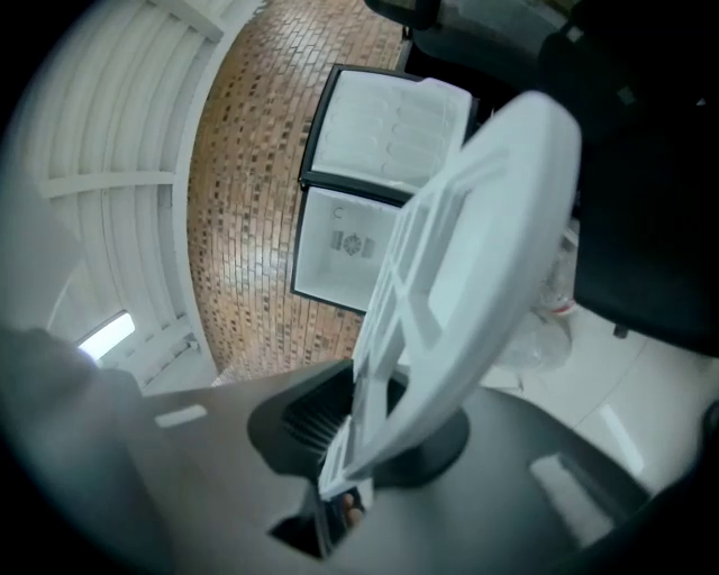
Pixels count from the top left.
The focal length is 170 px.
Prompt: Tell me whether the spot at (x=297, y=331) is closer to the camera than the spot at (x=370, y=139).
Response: no

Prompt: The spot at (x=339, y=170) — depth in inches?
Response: 16.0 inches

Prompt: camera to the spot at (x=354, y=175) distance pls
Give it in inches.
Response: 16.1 inches

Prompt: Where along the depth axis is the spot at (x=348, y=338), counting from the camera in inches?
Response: 44.4 inches

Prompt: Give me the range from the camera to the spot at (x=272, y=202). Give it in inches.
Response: 33.1 inches

